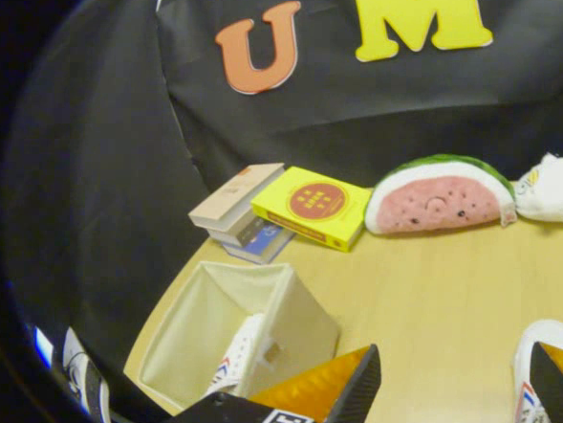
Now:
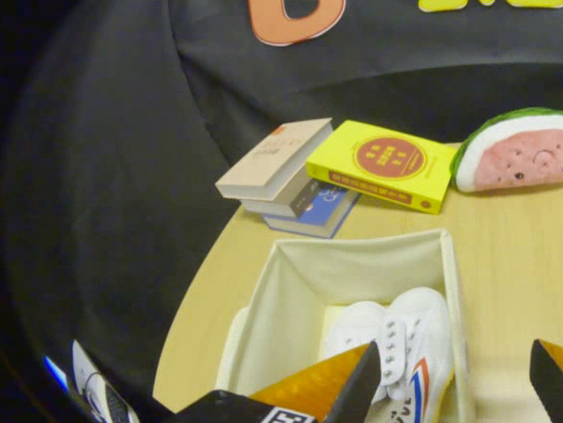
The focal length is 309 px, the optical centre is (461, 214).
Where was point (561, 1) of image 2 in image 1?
[486, 39]
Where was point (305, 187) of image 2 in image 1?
[250, 223]
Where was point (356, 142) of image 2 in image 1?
[293, 186]
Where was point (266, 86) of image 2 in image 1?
[239, 130]
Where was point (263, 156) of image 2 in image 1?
[226, 194]
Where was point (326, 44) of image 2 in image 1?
[284, 93]
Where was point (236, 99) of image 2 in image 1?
[217, 138]
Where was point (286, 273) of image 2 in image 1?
[208, 287]
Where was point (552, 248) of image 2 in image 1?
[430, 287]
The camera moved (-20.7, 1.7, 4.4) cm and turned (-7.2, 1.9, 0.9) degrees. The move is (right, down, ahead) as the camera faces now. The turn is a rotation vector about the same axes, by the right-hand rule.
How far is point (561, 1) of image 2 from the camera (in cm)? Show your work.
In image 1: (486, 39)
Lens distortion: too large to triangulate
Estimated depth ≈ 54.3 cm
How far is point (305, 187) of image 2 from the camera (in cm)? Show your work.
In image 1: (250, 223)
Lens distortion: too large to triangulate
Estimated depth ≈ 52.9 cm
